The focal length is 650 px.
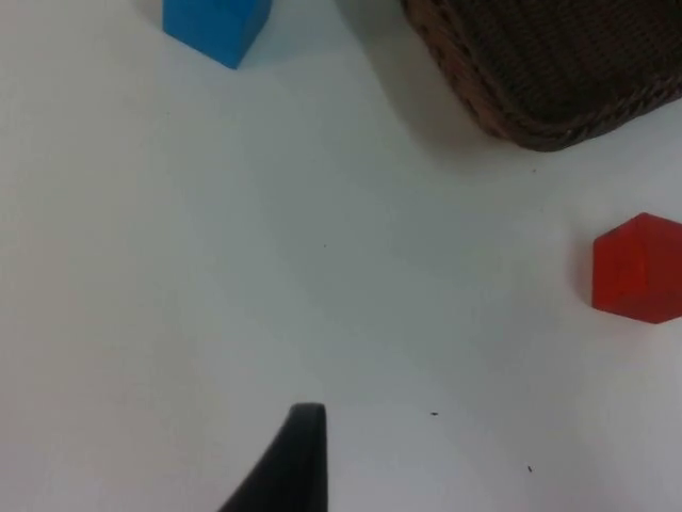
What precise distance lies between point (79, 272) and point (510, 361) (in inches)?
9.80

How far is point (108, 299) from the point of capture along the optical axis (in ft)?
1.12

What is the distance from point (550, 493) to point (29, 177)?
33.5 centimetres

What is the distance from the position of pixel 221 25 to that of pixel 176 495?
0.829ft

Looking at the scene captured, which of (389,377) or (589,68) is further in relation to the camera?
(589,68)

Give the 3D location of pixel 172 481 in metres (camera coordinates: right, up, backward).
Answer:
(-0.085, -0.105, -0.324)

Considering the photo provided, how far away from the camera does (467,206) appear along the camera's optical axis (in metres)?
0.42

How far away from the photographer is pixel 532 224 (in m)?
0.43

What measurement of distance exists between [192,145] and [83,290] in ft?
0.34

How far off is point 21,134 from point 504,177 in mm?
291

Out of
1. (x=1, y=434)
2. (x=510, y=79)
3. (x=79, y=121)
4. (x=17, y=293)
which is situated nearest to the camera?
(x=1, y=434)

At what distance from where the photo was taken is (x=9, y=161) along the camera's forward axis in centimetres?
35.0

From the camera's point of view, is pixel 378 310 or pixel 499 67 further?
pixel 499 67

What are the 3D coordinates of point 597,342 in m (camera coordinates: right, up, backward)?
(0.159, -0.047, -0.414)

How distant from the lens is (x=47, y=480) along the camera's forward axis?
309 mm

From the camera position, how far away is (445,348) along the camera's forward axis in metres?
0.39

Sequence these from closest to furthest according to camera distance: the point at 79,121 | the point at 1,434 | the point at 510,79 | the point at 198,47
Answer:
1. the point at 1,434
2. the point at 79,121
3. the point at 198,47
4. the point at 510,79

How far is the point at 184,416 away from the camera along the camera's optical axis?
334 mm

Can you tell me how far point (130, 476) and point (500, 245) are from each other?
253mm

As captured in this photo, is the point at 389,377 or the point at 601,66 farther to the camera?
the point at 601,66

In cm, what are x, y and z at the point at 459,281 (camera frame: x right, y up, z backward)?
(7.0, -0.8, -40.1)

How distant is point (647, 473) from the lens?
39.6 cm

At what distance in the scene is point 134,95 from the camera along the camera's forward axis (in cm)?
38.1
